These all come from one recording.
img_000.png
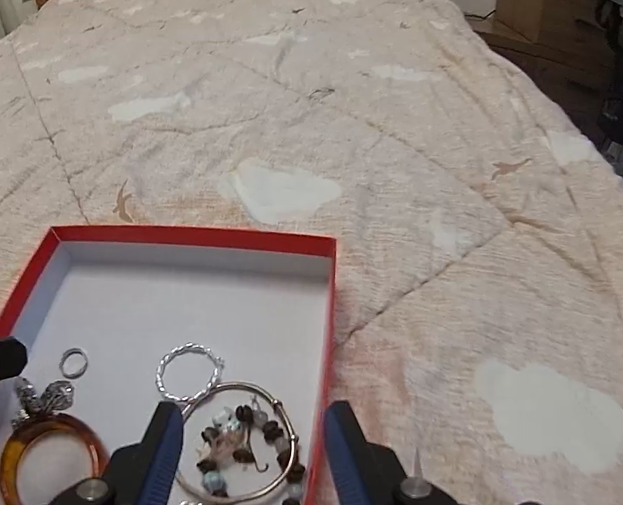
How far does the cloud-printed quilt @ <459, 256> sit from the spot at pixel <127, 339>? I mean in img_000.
around 23.7 centimeters
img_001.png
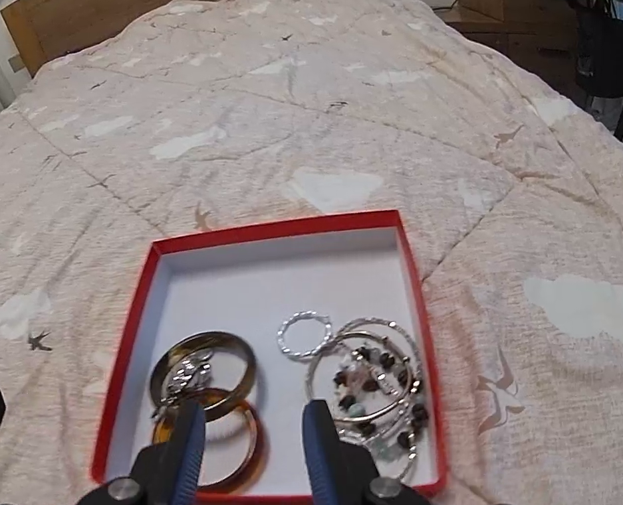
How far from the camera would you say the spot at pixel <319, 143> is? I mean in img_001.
around 48.8 centimeters
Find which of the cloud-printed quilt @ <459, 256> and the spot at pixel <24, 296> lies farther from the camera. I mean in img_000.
the cloud-printed quilt @ <459, 256>
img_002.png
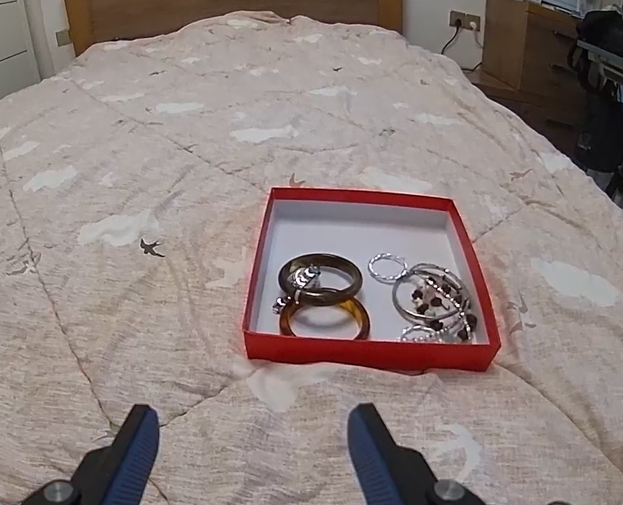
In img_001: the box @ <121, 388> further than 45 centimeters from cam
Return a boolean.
false
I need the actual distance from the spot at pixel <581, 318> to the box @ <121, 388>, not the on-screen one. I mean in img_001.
around 33.2 centimeters
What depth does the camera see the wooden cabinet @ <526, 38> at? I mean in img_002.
around 139.7 centimeters
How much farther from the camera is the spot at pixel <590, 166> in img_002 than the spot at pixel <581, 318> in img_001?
121.8 centimeters
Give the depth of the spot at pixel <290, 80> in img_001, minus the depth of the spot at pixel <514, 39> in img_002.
-80.3 centimeters
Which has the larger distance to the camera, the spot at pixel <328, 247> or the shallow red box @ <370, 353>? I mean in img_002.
the spot at pixel <328, 247>
